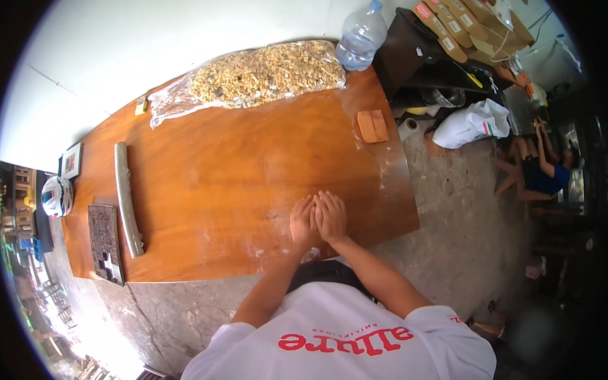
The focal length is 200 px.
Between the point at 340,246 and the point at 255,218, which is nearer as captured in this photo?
the point at 340,246

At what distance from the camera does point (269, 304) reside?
40.1 cm

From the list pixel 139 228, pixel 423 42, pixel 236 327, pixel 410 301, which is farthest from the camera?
pixel 139 228

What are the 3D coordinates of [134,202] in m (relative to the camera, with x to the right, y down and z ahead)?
(-0.763, 0.055, 0.663)

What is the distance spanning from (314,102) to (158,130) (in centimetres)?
67.8

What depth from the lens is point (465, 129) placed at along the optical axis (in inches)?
43.85

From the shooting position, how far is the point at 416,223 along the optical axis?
2.359 feet

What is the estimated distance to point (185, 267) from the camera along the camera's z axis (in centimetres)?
64.3

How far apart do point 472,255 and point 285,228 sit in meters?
2.114

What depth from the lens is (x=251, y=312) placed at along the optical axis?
14.10 inches

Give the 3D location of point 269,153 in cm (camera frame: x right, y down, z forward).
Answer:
(-12.4, -13.4, 71.2)

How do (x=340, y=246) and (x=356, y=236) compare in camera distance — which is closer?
(x=340, y=246)

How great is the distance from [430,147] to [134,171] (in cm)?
211.9

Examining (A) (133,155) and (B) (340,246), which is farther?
(A) (133,155)

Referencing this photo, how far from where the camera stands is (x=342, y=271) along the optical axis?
21.59 inches

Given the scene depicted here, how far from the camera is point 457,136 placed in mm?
1221

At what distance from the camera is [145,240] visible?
638 millimetres

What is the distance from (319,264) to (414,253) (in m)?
1.316

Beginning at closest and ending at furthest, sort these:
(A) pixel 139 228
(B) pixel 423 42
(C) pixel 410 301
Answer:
(C) pixel 410 301, (B) pixel 423 42, (A) pixel 139 228

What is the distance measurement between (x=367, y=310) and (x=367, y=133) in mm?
613

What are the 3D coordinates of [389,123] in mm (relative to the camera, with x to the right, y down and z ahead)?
(352, -272, 734)

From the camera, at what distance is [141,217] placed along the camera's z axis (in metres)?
0.657

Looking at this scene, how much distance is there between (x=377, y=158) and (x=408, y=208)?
0.236m
